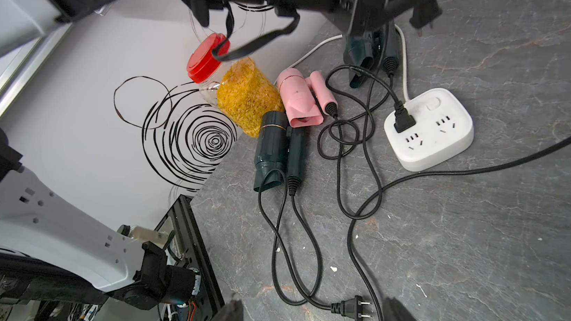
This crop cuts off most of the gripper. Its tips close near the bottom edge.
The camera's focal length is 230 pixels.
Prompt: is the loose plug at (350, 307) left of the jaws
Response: no

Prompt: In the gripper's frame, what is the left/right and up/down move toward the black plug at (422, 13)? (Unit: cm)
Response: 10.5 cm right, 12.1 cm up

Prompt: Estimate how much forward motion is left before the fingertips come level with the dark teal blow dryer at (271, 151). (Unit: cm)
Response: around 36.3 cm

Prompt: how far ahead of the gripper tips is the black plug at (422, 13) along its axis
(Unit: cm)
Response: around 20.9 cm

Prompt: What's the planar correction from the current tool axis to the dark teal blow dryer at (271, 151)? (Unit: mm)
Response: 84 mm left, 72 mm down

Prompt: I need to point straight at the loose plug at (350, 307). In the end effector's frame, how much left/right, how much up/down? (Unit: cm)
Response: 4.4 cm right, 17.2 cm down

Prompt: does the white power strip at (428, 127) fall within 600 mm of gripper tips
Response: yes

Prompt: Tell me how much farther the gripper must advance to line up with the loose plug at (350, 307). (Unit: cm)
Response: around 12.6 cm

